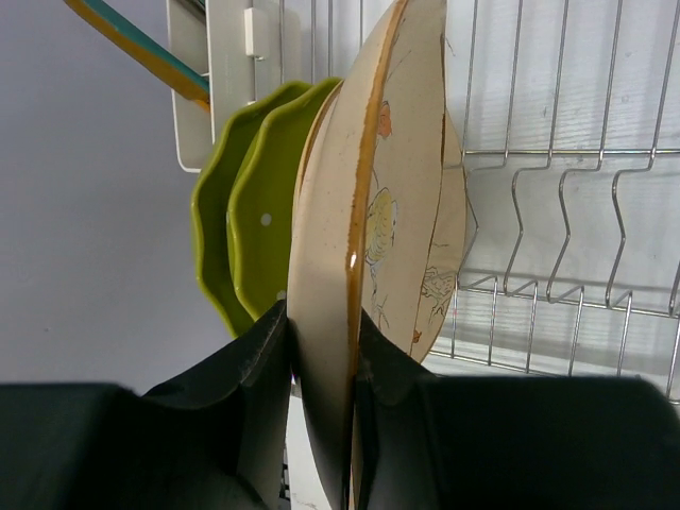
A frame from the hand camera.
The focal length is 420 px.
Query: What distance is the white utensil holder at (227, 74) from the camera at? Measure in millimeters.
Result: About 270 millimeters.
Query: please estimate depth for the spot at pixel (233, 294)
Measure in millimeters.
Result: About 247 millimeters.
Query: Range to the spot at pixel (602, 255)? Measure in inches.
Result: About 12.1 inches.
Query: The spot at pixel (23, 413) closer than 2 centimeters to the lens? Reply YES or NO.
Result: NO.
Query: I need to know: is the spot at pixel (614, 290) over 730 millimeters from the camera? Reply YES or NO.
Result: NO.
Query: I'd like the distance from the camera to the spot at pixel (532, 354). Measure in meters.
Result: About 0.344 meters.
